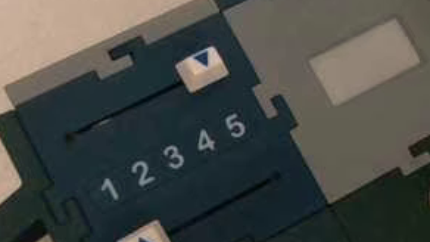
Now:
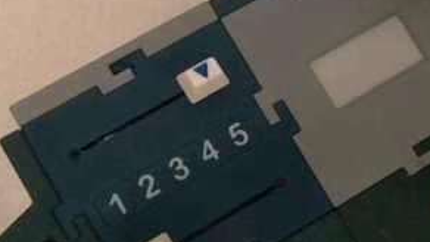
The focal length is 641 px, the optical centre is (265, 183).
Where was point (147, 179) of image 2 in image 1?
[141, 166]
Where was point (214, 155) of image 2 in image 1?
[209, 145]
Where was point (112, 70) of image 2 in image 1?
[111, 55]
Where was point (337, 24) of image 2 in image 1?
[338, 23]
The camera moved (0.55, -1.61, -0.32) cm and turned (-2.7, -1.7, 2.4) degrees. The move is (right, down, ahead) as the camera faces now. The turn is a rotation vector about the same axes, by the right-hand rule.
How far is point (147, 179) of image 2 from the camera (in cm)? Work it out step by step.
Match in image 1: (141, 166)
Lens distortion: small
Without the rotation = (141, 166) rotated by (2.7, 1.7, -2.4) degrees = (159, 141)
Disparity in y = 141 - 179 = -38 px
Pixels from centre = 141 - 183 = -42 px
Depth = (focal length · move down - pixels from centre · move ahead) / disparity = (641 · (-1.61) - (-42) · (-0.32)) / (-38) = (-1032.01 - 13.44) / (-38) = -1045.45 / (-38) = 27.5 cm
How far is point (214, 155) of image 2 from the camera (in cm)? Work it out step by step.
Match in image 1: (209, 145)
Lens distortion: small
Without the rotation = (209, 145) rotated by (2.7, 1.7, -2.4) degrees = (226, 117)
Disparity in y = 117 - 155 = -38 px
Pixels from centre = 117 - 183 = -66 px
Depth = (focal length · move down - pixels from centre · move ahead) / disparity = (641 · (-1.61) - (-66) · (-0.32)) / (-38) = (-1032.01 - 21.12) / (-38) = -1053.13 / (-38) = 27.7 cm
